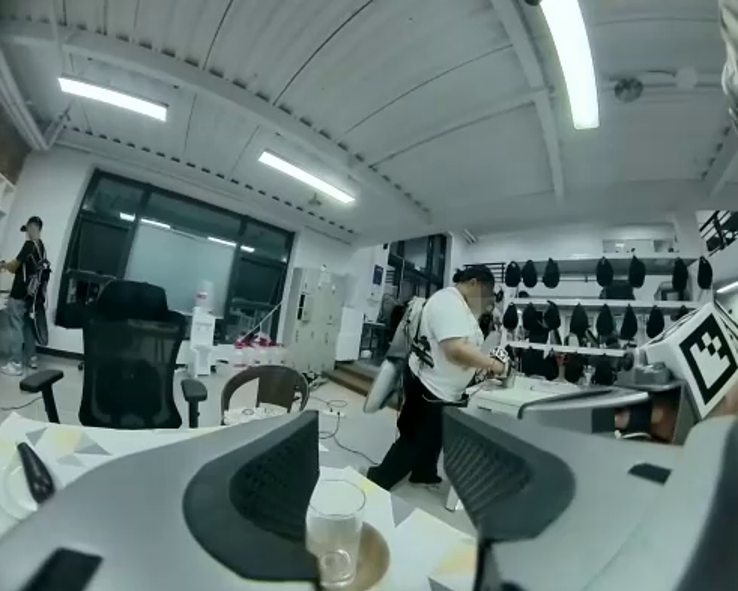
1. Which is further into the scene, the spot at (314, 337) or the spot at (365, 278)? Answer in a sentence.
Given the spot at (314, 337) and the spot at (365, 278), the farther one from the lens is the spot at (365, 278).
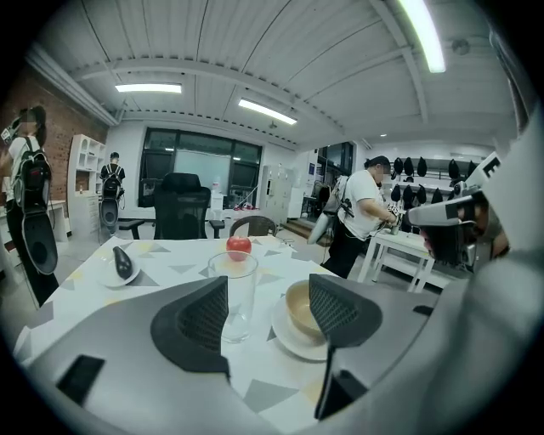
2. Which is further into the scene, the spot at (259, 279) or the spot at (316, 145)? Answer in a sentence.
Given the spot at (259, 279) and the spot at (316, 145), the farther one from the lens is the spot at (316, 145).
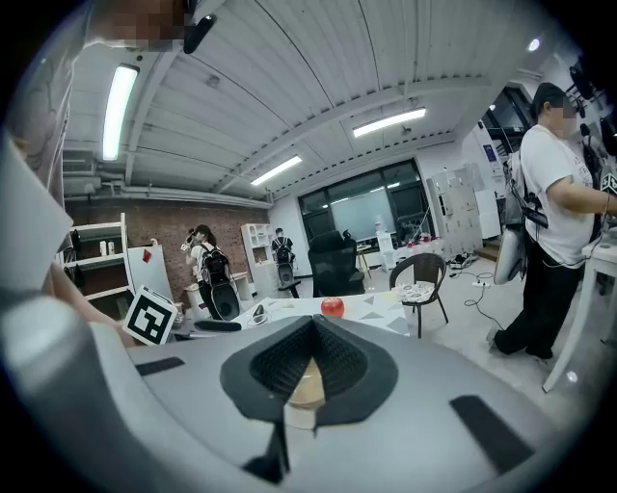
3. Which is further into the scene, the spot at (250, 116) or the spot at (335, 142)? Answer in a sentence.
Given the spot at (250, 116) and the spot at (335, 142), the farther one from the lens is the spot at (335, 142).
